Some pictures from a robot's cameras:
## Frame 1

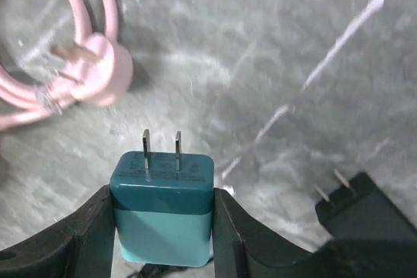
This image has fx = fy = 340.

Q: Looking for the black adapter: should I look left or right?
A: right
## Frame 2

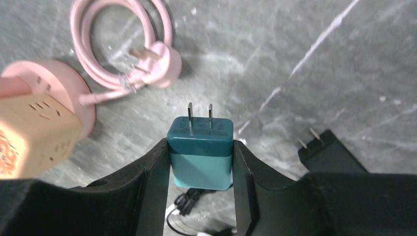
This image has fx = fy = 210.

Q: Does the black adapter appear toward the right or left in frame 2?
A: right
